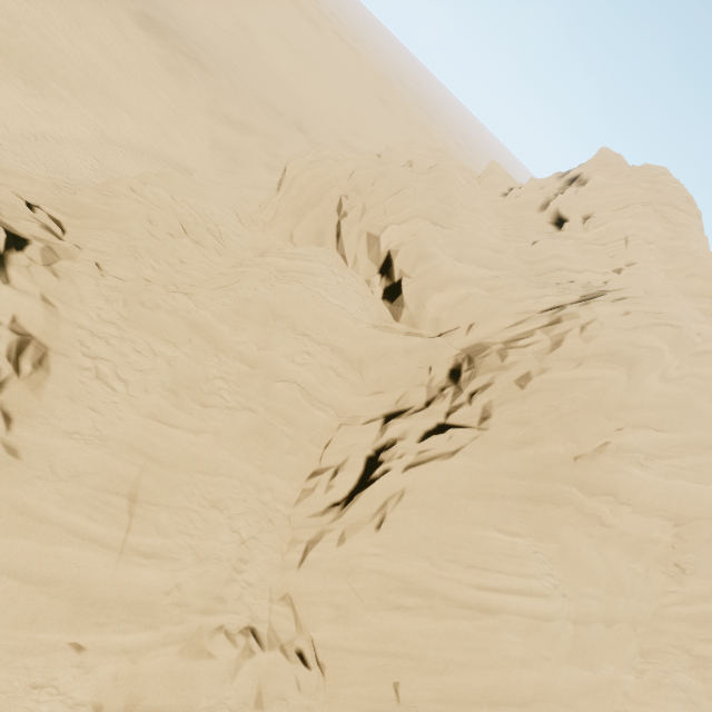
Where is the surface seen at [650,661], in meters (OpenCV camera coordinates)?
(12.04, 12.50, 14.57)

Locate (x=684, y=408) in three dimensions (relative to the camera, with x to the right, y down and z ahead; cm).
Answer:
(1310, 211, 1419)

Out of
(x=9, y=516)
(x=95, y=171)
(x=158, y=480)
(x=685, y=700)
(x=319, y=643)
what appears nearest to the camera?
(x=9, y=516)

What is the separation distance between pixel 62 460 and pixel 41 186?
15.7 m

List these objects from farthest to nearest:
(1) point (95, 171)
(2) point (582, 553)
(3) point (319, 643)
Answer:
(1) point (95, 171) → (2) point (582, 553) → (3) point (319, 643)

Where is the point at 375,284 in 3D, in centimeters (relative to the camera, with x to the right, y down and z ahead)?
(107, -393, 1952)

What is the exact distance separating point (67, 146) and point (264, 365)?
29.8 metres

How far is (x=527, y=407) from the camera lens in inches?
482

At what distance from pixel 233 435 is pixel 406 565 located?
7.09 meters

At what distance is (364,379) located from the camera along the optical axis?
1702 cm

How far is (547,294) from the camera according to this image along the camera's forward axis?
1580cm

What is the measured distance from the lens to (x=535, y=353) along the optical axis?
13.2 m

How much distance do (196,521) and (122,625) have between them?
2.87m

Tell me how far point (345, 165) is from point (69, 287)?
15492 millimetres

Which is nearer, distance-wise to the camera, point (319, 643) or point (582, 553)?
point (319, 643)

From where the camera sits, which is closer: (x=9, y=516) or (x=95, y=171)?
(x=9, y=516)

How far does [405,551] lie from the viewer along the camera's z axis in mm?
11062

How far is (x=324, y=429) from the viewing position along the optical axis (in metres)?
15.1

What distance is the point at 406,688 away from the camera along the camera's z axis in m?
10.3

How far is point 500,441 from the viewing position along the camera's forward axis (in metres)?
12.7

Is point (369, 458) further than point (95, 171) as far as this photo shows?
No

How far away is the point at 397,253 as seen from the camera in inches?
656

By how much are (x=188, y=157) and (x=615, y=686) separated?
49.5 metres
